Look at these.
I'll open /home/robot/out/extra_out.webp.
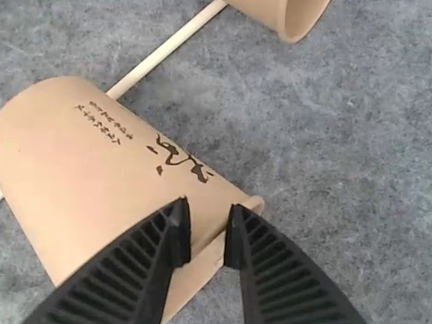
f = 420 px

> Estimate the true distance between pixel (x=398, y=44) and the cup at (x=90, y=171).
The actual distance between pixel (x=398, y=44) and the cup at (x=90, y=171) is close to 5.3 inches.
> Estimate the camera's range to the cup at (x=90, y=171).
The cup at (x=90, y=171) appears at a camera distance of 5.4 inches.
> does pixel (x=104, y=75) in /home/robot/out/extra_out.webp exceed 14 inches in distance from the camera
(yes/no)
No.
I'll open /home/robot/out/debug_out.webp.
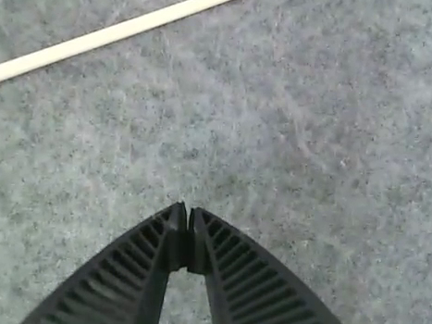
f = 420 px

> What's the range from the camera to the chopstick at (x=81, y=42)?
The estimated depth of the chopstick at (x=81, y=42) from the camera is 6.3 inches.
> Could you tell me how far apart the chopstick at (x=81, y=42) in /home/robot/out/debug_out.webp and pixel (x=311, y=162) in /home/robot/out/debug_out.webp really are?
A straight line from the chopstick at (x=81, y=42) in /home/robot/out/debug_out.webp to pixel (x=311, y=162) in /home/robot/out/debug_out.webp would be 4.0 inches long.
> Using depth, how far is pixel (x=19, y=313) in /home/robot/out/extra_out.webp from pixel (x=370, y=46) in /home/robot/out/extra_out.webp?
The 3D distance between pixel (x=19, y=313) in /home/robot/out/extra_out.webp and pixel (x=370, y=46) in /home/robot/out/extra_out.webp comes to 7.2 inches.
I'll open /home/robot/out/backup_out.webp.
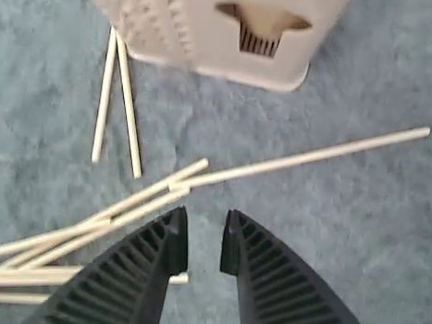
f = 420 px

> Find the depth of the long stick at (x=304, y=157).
Seen from the camera, the long stick at (x=304, y=157) lies at a depth of 12.4 inches.
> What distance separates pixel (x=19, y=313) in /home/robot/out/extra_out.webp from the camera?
The distance from the camera to pixel (x=19, y=313) in /home/robot/out/extra_out.webp is 6.9 inches.
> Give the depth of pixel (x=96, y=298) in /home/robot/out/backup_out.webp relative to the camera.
The photo places pixel (x=96, y=298) in /home/robot/out/backup_out.webp at a depth of 3.6 inches.
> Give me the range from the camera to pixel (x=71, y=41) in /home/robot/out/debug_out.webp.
Pixel (x=71, y=41) in /home/robot/out/debug_out.webp sits 6.3 inches from the camera.
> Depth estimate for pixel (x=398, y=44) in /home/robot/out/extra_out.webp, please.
The distance from the camera to pixel (x=398, y=44) in /home/robot/out/extra_out.webp is 6.9 inches.
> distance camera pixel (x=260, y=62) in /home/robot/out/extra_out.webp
Pixel (x=260, y=62) in /home/robot/out/extra_out.webp is at a depth of 7.1 inches.
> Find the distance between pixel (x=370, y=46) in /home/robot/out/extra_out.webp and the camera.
The camera is separated from pixel (x=370, y=46) in /home/robot/out/extra_out.webp by 7.0 inches.
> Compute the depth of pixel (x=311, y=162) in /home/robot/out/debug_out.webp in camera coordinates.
The photo places pixel (x=311, y=162) in /home/robot/out/debug_out.webp at a depth of 6.8 inches.
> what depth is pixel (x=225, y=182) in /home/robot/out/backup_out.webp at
From the lens, pixel (x=225, y=182) in /home/robot/out/backup_out.webp is about 12.4 inches away.
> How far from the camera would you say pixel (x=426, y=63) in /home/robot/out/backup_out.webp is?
The scene depth at pixel (x=426, y=63) in /home/robot/out/backup_out.webp is 12.6 inches.
